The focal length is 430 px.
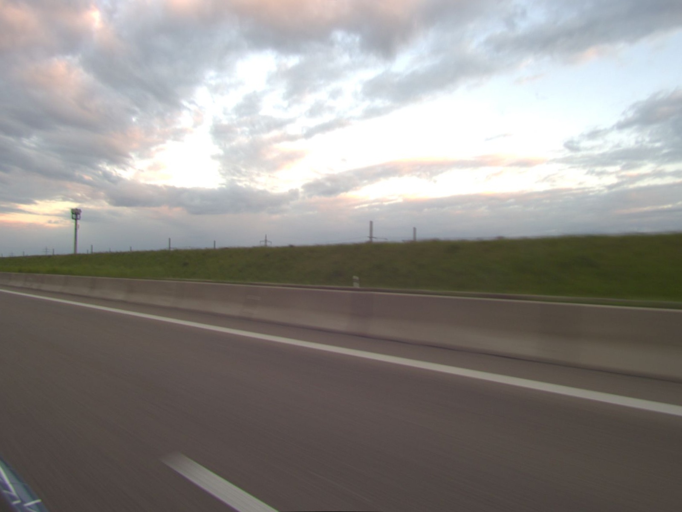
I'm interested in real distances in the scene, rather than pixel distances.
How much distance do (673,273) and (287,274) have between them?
98.1 feet

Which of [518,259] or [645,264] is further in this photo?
[518,259]

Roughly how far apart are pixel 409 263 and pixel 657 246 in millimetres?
16030

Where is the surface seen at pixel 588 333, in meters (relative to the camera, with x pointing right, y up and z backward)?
(3.31, -1.00, -5.75)

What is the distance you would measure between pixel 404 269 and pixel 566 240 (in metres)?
11.6

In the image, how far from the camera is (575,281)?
25.3 metres

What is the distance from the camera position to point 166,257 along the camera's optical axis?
2558 inches

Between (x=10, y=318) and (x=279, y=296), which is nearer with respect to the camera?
(x=279, y=296)

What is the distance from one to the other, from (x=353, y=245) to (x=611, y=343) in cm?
3736

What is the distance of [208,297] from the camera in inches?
461

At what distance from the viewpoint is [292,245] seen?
49.4m

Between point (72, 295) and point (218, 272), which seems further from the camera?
point (218, 272)

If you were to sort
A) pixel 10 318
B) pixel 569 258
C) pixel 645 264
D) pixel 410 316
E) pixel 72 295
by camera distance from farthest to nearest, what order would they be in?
1. pixel 569 258
2. pixel 645 264
3. pixel 72 295
4. pixel 10 318
5. pixel 410 316

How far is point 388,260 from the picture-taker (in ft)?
119

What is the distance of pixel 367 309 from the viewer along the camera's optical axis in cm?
810

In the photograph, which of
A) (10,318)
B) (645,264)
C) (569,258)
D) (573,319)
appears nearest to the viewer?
(573,319)

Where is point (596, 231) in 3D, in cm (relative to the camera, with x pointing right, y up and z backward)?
(1719, 157, -2894)

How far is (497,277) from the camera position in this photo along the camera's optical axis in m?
28.4

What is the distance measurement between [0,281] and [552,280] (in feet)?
117

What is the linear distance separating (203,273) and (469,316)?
160ft

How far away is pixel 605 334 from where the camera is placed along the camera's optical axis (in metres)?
5.56

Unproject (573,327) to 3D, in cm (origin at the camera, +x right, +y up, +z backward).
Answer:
(316, -95, -583)

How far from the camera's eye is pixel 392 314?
774cm
